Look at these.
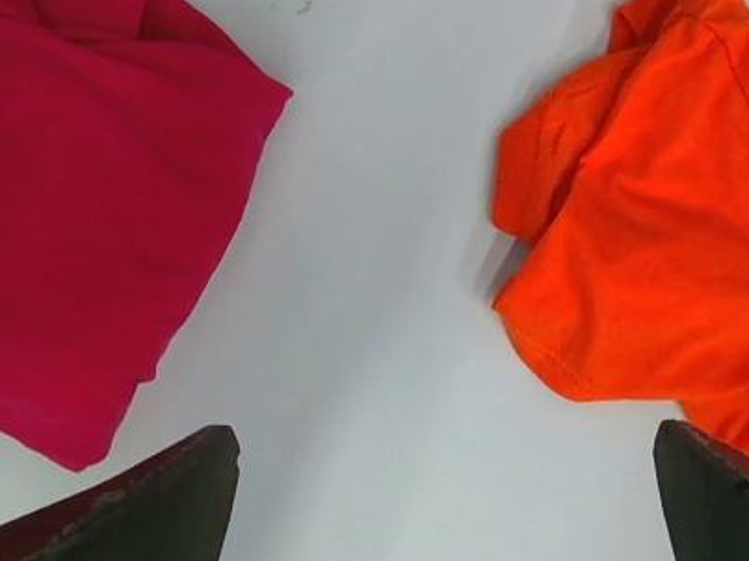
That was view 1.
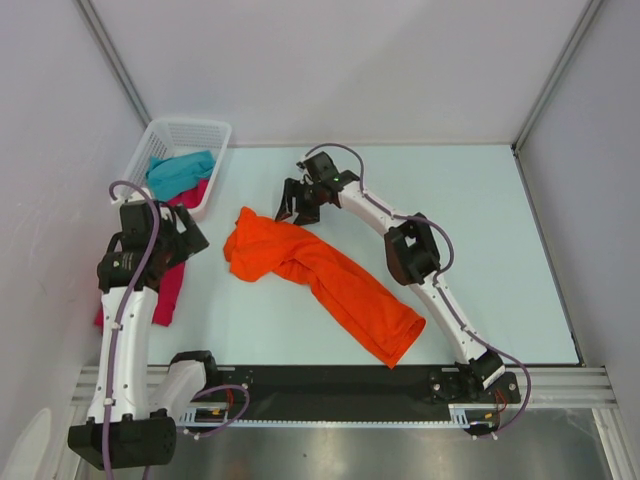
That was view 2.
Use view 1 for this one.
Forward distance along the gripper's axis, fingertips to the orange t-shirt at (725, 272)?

17.6 cm

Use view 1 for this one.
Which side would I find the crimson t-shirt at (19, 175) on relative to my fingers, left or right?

left

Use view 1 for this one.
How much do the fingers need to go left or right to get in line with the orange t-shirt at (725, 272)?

right: 13.8 cm

